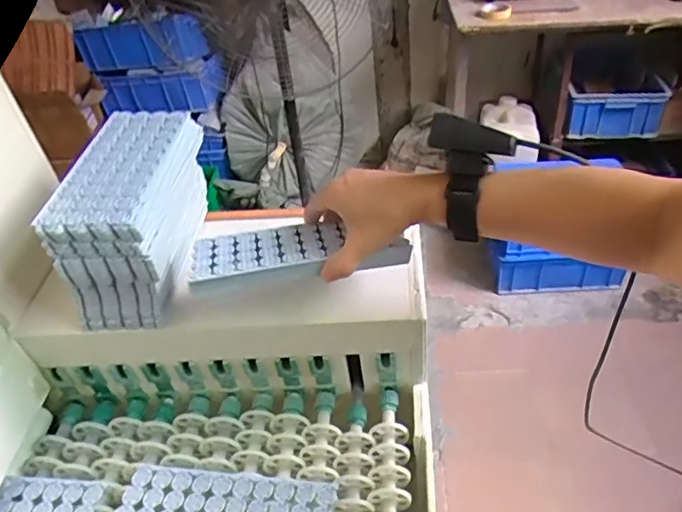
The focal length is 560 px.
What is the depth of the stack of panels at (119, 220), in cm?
59.1
